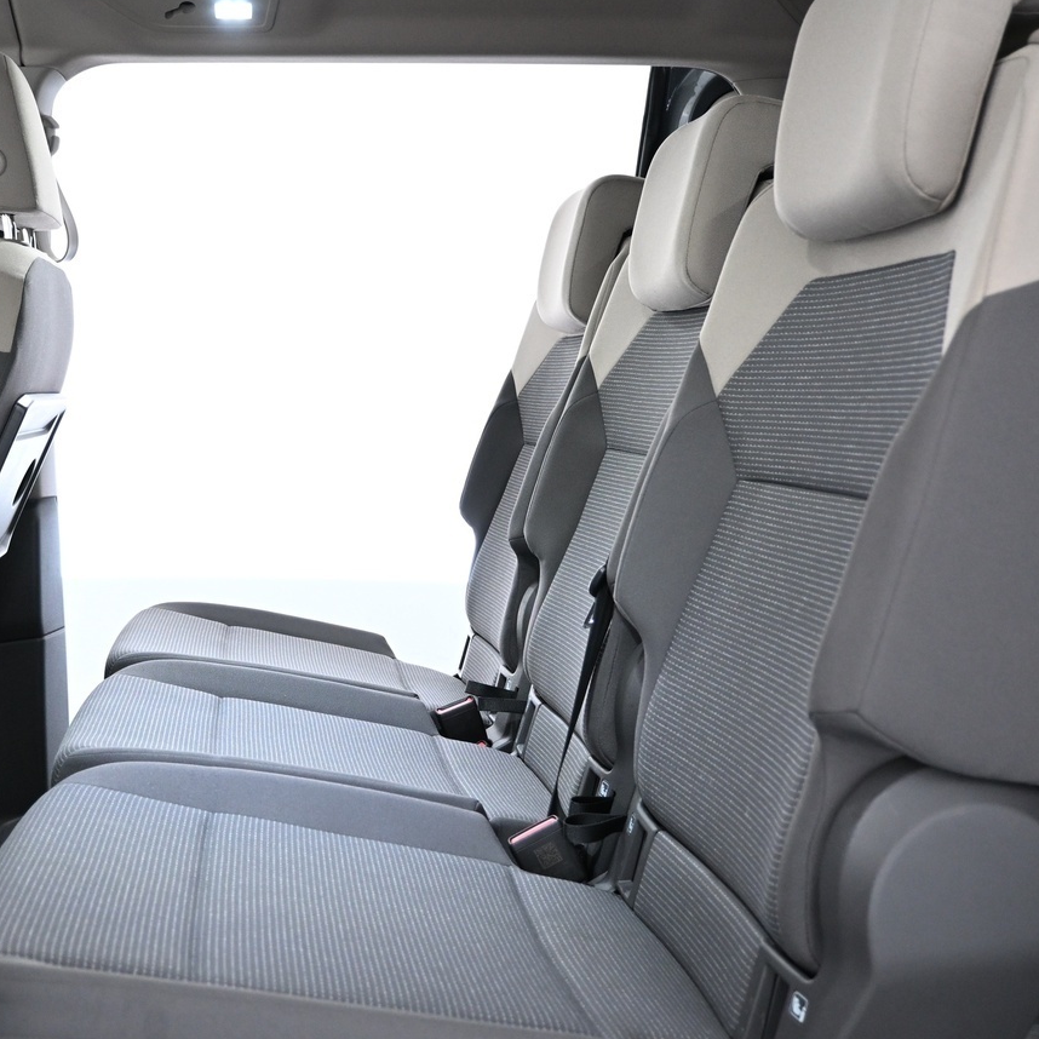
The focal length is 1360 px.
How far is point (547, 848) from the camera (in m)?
1.19
